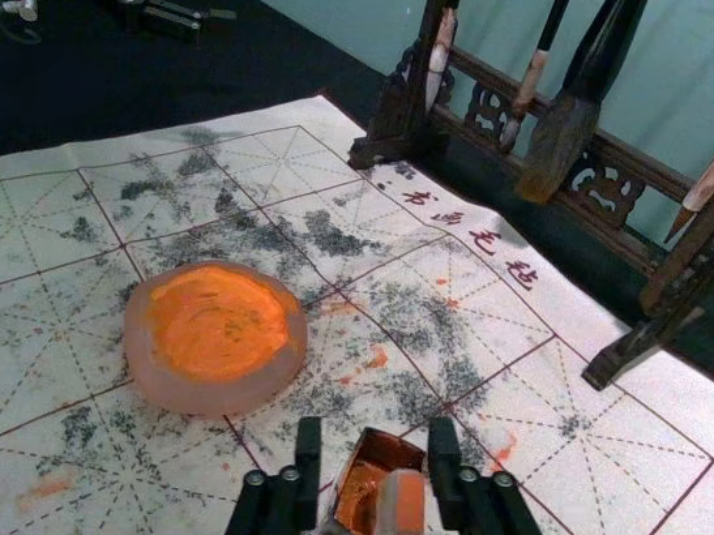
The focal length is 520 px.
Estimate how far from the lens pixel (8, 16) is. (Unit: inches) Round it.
13in

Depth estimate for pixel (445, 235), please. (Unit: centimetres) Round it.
37cm

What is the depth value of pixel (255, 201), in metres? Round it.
0.38m

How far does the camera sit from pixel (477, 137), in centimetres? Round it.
38cm

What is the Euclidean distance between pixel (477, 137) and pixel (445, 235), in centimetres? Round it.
8cm

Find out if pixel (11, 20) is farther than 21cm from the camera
yes

